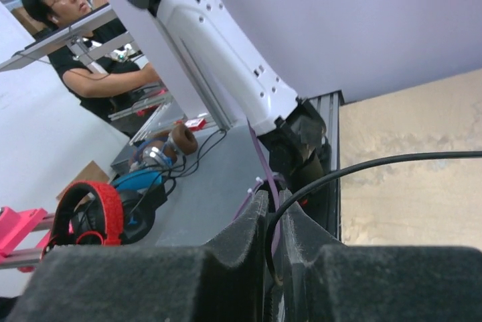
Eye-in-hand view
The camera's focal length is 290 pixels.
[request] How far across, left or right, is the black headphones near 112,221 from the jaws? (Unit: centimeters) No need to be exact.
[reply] Left by 27 cm
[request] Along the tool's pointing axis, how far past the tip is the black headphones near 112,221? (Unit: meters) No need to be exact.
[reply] ~0.15 m
